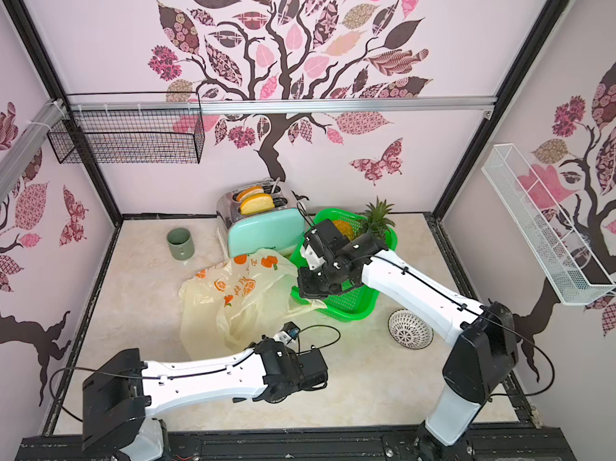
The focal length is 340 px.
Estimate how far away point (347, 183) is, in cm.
118.3
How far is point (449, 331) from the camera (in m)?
0.483
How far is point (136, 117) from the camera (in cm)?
93.5
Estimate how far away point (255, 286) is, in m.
0.905
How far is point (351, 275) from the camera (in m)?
0.618
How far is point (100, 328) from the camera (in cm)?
96.3
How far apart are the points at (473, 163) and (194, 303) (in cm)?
96.7
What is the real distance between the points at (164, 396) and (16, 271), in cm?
57.9
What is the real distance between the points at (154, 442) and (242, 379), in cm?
23.3
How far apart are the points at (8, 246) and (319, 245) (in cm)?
68.2
